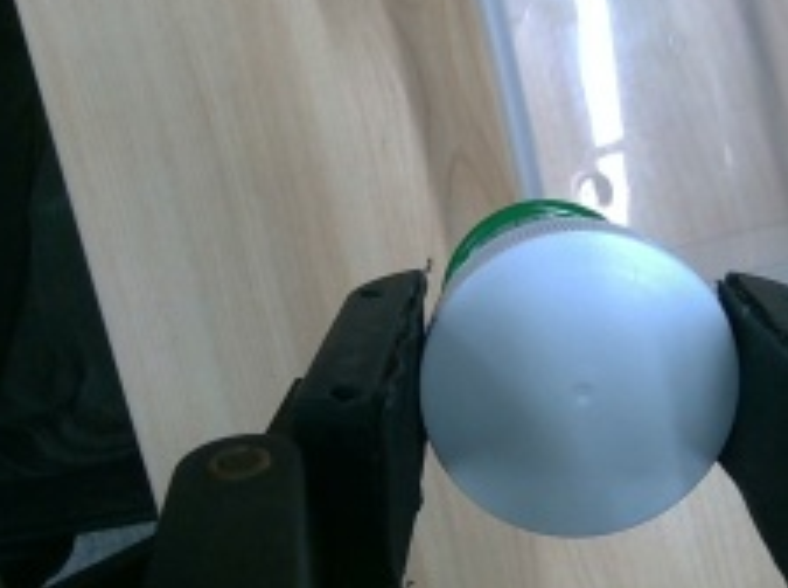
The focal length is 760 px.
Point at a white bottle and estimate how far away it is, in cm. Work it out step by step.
Position in the image: (579, 379)
Endpoints: (432, 331), (731, 430)
Size in pixels = sqrt((731 - 432)^2 + (430 - 331)^2) = 315 px
Actual size: about 3.8 cm
Distance = focal length * actual size / size in pixels = 760 * 3.8 / 315 = 9.2 cm
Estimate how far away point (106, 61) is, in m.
0.262
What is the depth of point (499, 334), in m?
0.089
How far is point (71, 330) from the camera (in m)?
0.358
